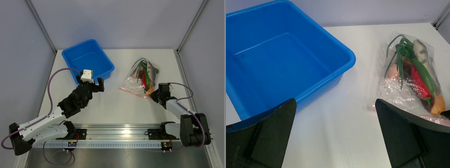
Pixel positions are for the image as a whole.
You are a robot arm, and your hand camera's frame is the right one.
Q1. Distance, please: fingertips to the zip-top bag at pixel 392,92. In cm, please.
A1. 37.8

